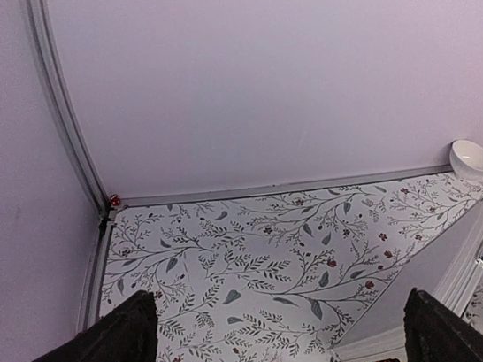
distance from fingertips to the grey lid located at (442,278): 18.8 centimetres
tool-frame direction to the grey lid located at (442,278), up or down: down
